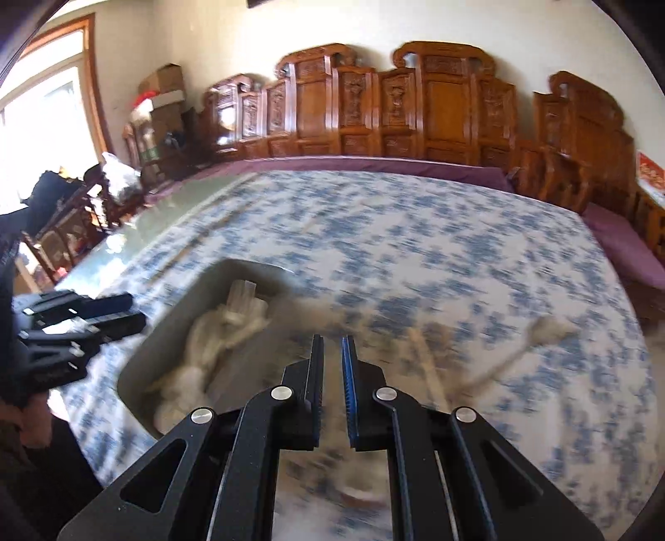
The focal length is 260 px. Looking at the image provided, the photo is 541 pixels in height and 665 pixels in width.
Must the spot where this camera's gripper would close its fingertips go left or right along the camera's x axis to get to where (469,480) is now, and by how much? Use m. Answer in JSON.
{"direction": "right", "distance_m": 0.033}

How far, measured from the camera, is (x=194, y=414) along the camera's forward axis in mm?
63

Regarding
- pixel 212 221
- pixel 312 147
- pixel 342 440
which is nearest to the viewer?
pixel 342 440

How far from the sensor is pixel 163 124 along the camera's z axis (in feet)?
4.476

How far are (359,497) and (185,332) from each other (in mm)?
248

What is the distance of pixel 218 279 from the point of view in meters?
0.298

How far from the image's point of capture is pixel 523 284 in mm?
275

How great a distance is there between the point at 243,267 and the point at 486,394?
292mm

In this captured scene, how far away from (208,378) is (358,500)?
6.78 inches

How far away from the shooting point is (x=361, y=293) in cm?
30.3

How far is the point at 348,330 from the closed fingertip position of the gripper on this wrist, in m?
0.137

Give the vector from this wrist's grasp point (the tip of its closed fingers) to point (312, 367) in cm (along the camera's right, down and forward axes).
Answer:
(-0.8, -0.4, -3.6)

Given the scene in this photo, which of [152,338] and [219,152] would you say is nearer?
[152,338]

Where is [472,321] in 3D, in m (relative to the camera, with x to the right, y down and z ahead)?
(0.156, 0.044, 0.249)

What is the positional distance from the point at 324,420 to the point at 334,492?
0.214 ft

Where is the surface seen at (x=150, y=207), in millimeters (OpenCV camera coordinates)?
(-672, -273, 752)

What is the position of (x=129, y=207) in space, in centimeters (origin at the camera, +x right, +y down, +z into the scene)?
(-141.3, -51.6, 132.2)

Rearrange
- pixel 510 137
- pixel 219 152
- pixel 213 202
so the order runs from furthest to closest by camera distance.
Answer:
1. pixel 219 152
2. pixel 510 137
3. pixel 213 202

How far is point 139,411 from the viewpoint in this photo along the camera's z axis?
0.183 m

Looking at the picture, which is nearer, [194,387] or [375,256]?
[194,387]

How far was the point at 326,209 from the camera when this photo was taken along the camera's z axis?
482 millimetres

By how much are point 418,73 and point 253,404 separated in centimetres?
138.7

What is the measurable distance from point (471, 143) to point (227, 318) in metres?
1.229

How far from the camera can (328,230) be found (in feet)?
1.381

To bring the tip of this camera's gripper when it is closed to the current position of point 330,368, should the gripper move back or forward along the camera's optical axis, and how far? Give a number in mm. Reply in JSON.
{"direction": "forward", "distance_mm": 103}

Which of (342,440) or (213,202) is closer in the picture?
(342,440)

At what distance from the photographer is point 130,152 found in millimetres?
1346
